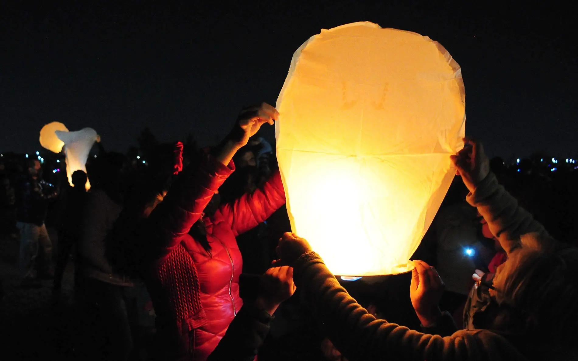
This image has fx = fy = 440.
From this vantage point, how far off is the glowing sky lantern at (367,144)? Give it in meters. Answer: The glowing sky lantern at (367,144) sits about 1.388 m away.
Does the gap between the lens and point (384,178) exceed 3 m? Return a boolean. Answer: false
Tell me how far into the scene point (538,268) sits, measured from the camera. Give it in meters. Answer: Estimated at 1.291 m.
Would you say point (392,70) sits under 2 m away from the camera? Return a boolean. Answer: true
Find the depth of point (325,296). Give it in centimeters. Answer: Point (325,296) sits about 134.2 cm away.
